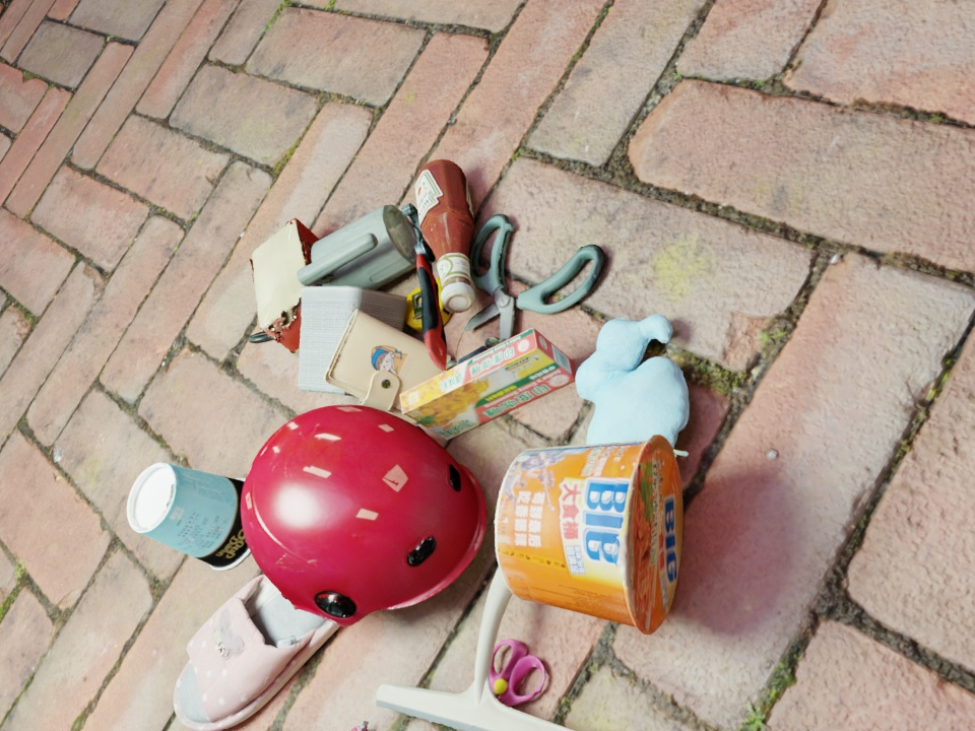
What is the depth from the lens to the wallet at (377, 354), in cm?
96.8
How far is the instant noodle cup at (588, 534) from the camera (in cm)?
72.9
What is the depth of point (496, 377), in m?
0.89
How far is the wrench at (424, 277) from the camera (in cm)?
98.1
